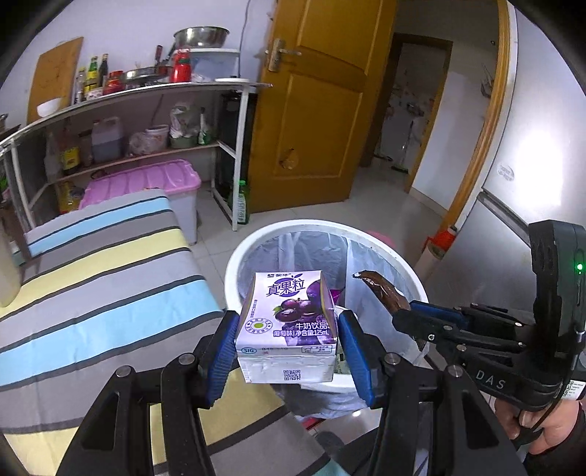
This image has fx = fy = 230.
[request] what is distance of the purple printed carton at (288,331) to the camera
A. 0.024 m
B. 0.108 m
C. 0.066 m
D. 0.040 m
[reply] B. 0.108 m
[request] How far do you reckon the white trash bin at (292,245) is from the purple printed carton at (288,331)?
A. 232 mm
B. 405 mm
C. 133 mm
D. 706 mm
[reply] A. 232 mm
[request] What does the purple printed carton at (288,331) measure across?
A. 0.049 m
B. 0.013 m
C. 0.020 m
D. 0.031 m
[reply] A. 0.049 m
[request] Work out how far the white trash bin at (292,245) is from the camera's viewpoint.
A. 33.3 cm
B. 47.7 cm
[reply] A. 33.3 cm
